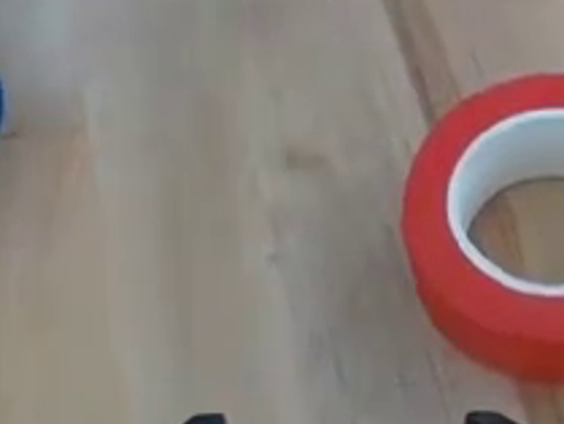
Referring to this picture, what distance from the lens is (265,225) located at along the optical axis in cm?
21.9

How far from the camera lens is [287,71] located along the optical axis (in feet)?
0.789

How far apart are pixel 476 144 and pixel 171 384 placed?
88 millimetres

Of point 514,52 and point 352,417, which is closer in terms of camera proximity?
point 352,417

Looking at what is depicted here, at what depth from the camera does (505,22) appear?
23.1 cm

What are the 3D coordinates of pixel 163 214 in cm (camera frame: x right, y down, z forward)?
(-3.0, 0.1, 22.7)

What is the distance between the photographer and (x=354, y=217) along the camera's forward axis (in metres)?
0.214

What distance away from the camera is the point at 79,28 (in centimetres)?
26.7

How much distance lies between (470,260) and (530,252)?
0.030 metres

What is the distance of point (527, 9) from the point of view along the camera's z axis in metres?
0.232

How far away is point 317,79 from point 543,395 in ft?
0.335

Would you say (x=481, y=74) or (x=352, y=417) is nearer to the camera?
(x=352, y=417)

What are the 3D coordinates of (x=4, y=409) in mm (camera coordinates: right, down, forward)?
(-68, 48, 210)

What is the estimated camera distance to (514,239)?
0.201 m

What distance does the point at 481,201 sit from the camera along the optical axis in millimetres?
202

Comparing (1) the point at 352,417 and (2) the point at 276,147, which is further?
(2) the point at 276,147

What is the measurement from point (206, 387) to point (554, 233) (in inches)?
3.43

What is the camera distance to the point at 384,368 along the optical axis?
0.193 m

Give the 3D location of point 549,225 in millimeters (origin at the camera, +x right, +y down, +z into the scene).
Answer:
(61, 3, 201)

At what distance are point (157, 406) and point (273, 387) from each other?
0.092 ft

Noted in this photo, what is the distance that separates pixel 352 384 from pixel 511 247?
48 millimetres
